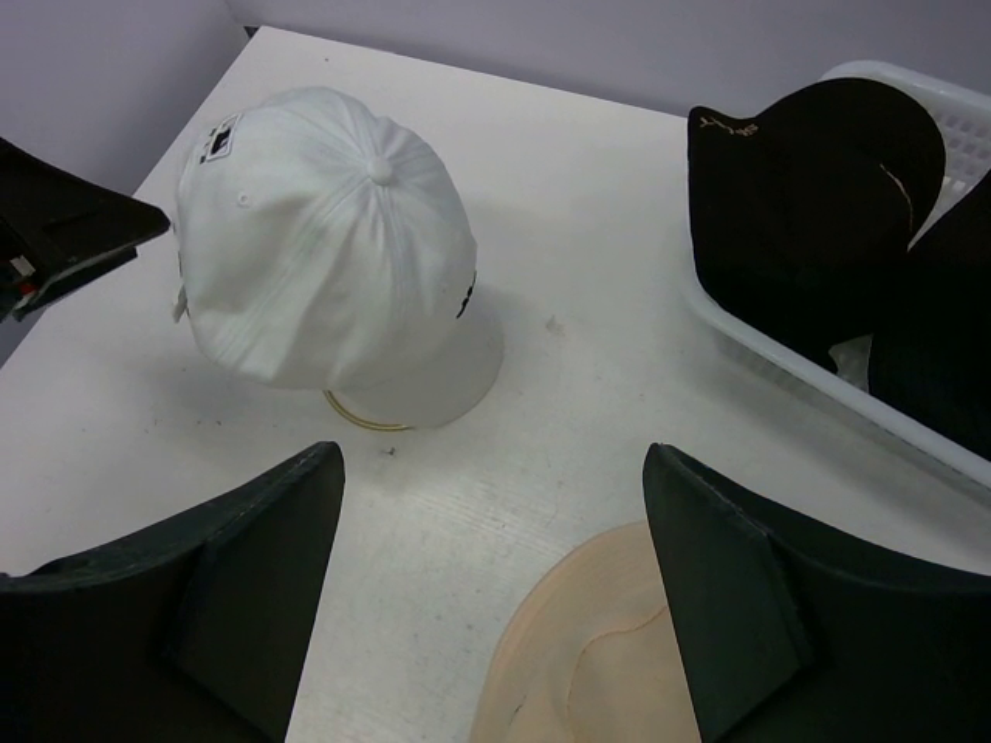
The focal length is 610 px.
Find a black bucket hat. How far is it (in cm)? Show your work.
Location: (813, 192)
Opposite edges: (689, 145), (907, 250)
Apparent size = sqrt((907 - 689)^2 + (250 - 145)^2) = 242 px
Physical size: about 15.0 cm
Depth = focal length * physical size / apparent size = 610 * 15.0 / 242 = 37.8 cm
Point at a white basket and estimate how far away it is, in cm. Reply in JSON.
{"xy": [962, 112], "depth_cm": 43.8}
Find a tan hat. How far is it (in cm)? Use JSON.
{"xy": [586, 669], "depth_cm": 22.1}
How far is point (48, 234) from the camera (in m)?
0.31
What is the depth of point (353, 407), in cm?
51.5
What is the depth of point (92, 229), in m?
0.33
